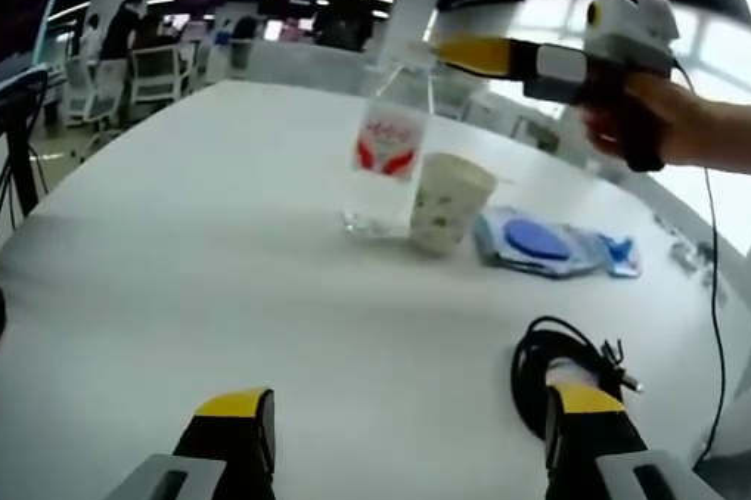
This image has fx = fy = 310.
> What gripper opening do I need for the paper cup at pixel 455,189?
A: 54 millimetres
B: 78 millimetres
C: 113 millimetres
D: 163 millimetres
A: 54 millimetres
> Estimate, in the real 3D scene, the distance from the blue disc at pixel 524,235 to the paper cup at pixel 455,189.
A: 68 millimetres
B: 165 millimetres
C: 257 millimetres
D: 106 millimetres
B: 165 millimetres
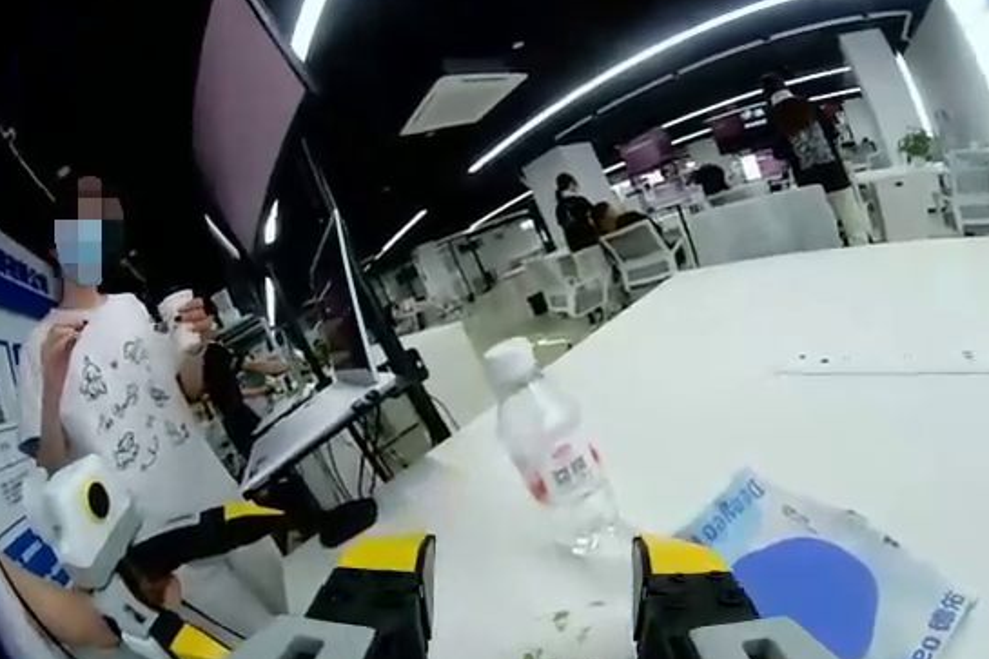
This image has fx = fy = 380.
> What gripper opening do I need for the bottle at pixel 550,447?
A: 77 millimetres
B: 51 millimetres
B: 51 millimetres
